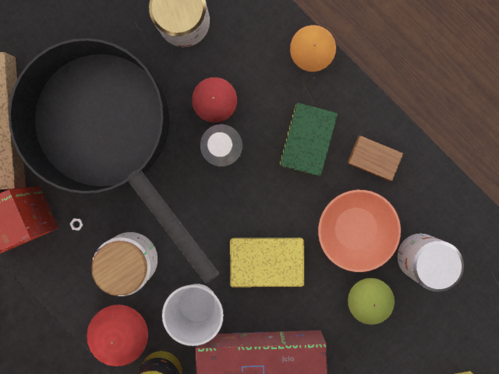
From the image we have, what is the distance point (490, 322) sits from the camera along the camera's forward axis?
1.20m

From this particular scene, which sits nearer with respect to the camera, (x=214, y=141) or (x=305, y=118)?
(x=214, y=141)

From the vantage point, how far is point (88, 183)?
1191 millimetres

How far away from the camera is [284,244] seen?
3.841 ft

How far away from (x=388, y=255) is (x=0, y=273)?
121.2cm

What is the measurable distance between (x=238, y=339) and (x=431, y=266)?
284mm

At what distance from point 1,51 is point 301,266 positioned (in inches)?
20.68

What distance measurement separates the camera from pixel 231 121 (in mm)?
1193

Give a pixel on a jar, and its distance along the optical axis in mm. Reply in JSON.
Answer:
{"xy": [124, 263], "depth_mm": 1084}

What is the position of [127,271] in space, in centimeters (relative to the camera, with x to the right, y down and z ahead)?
(-15.8, 11.0, 108.4)

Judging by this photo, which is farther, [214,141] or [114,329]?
[114,329]

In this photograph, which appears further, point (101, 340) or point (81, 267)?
point (81, 267)

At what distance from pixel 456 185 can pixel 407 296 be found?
17.4 centimetres

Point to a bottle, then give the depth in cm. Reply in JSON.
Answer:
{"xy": [221, 145], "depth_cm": 102.3}

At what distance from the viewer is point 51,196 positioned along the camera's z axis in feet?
3.92

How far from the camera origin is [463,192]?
119.6cm

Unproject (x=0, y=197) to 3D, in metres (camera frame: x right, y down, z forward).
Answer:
(-0.310, 0.013, 1.040)

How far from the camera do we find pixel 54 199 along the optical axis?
1.20 m

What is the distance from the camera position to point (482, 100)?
6.952 feet
